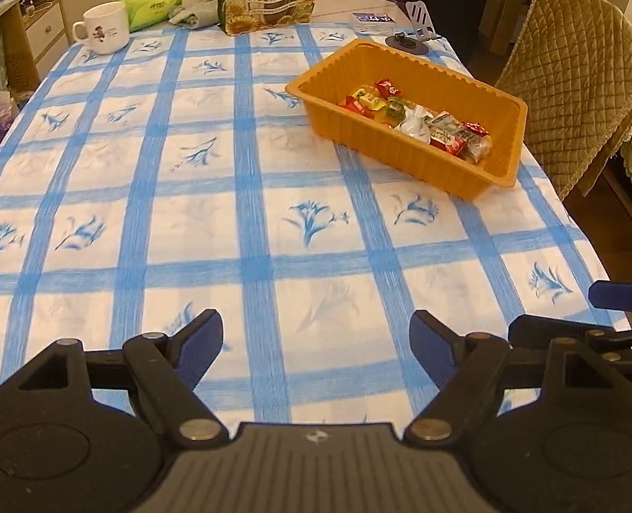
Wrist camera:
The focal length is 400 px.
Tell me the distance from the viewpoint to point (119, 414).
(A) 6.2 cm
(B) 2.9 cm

A

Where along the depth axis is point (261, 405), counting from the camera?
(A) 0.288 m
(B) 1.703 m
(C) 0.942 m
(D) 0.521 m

A

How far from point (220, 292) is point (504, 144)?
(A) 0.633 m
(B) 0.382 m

B

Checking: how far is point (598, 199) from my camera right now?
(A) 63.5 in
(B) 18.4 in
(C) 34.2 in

A

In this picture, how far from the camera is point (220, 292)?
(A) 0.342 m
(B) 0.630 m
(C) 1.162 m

A

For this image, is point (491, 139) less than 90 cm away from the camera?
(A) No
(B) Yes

B

